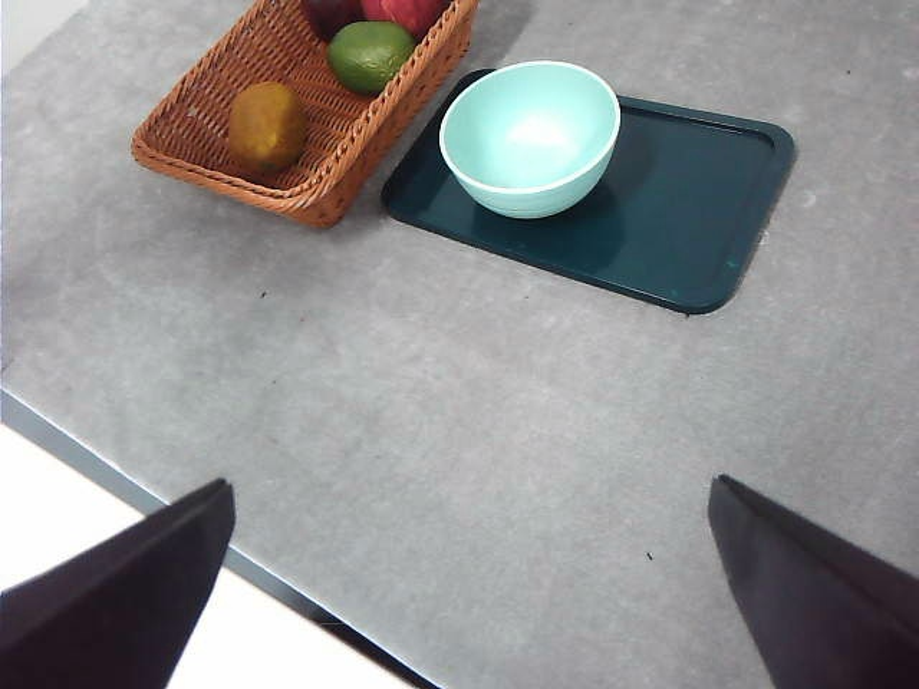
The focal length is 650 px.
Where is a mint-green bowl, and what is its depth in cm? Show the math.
Location: (530, 137)
Endpoints: (471, 197), (594, 74)
Size in pixels = √((594 - 471)² + (197 - 74)²) = 174 px
Real size ≈ 11.8 cm
Depth = focal length · real size / size in pixels = 650 · 11.8 / 174 = 44.1 cm
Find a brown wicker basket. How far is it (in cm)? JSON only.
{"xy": [217, 151], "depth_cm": 55.0}
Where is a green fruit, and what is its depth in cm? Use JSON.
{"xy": [371, 55], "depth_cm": 50.8}
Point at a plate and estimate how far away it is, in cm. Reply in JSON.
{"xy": [689, 201], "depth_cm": 44.2}
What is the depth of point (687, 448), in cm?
36.4
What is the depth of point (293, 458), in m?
0.408
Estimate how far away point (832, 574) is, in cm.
8.6
